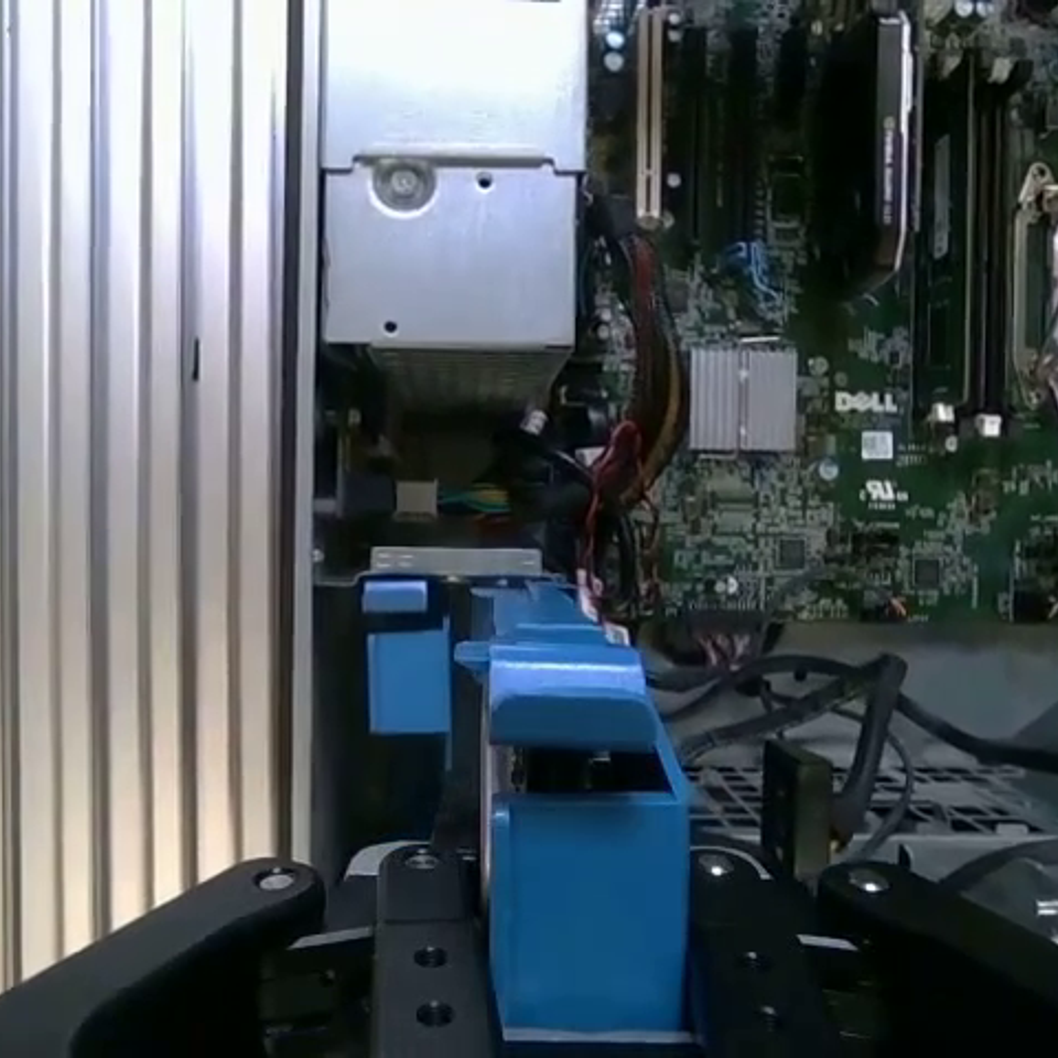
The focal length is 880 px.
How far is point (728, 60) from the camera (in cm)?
35.6
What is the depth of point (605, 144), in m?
0.355
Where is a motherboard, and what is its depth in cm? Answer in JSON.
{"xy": [946, 428], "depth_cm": 36.4}
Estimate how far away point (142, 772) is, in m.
0.373
